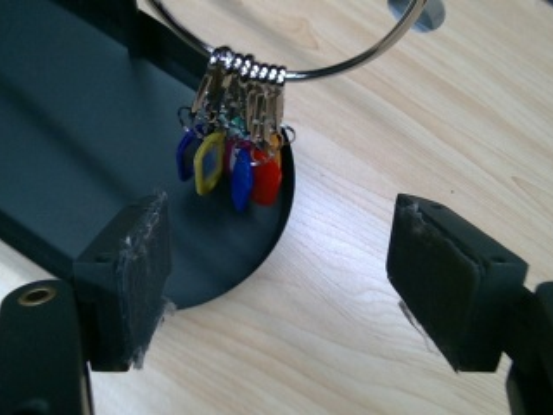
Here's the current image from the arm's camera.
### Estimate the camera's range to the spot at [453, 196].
It's 27.4 centimetres away.

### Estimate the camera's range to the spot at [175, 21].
It's 25.9 centimetres away.

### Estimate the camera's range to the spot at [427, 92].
It's 29.4 centimetres away.

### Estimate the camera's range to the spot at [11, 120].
It's 22.3 centimetres away.

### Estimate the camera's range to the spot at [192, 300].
It's 21.7 centimetres away.

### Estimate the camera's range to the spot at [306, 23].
It's 29.0 centimetres away.

